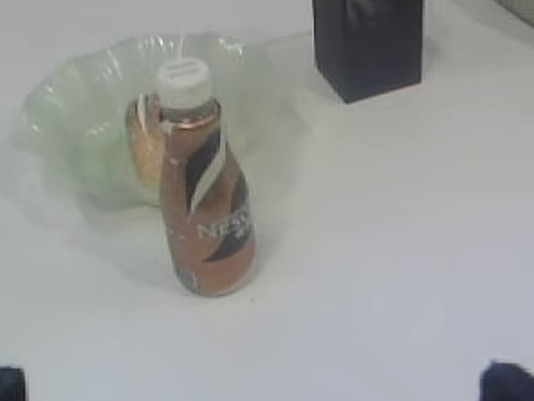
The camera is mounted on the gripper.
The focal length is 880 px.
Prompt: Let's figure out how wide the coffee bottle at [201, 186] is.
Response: The real-world width of the coffee bottle at [201, 186] is close to 1.9 in.

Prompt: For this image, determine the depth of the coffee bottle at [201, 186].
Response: The coffee bottle at [201, 186] lies at roughly 21.0 in from the camera.

